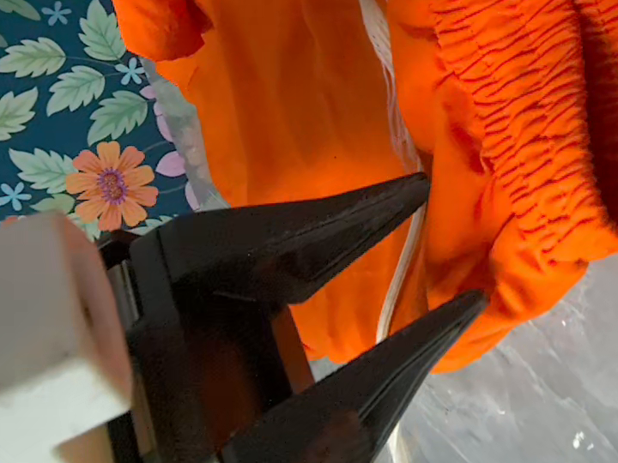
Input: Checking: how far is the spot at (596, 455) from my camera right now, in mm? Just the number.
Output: 217
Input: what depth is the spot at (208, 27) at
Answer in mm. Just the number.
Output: 408
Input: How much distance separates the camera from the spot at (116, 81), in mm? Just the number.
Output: 865
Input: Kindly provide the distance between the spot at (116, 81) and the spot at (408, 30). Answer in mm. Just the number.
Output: 747
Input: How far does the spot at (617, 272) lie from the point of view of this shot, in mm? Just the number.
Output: 165
